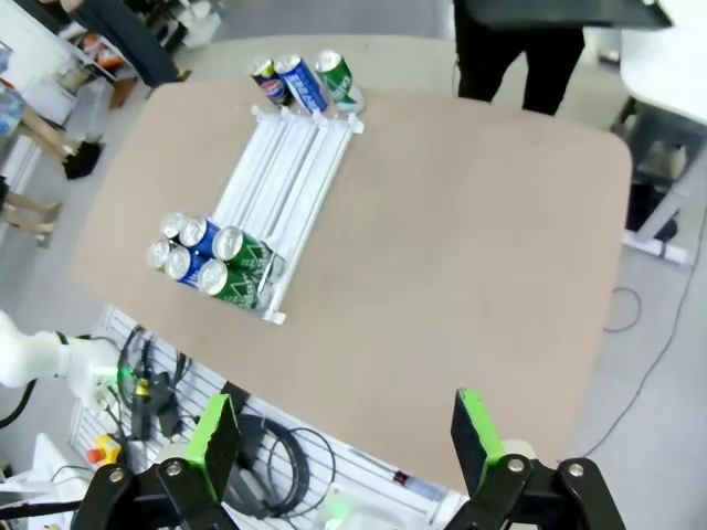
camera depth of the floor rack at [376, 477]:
65.7 centimeters
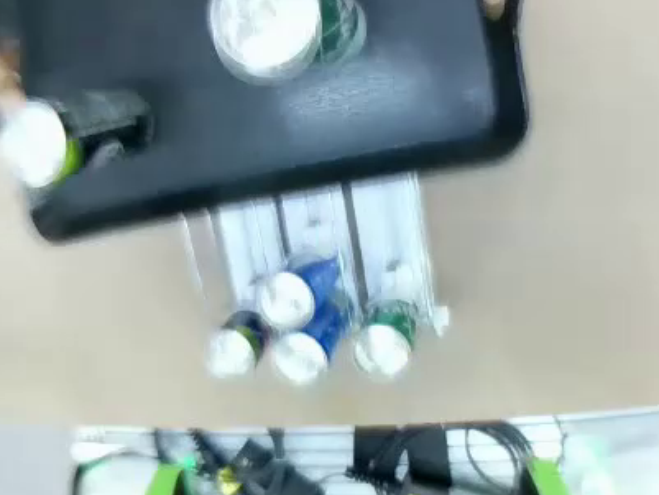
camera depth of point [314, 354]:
50.6 centimeters
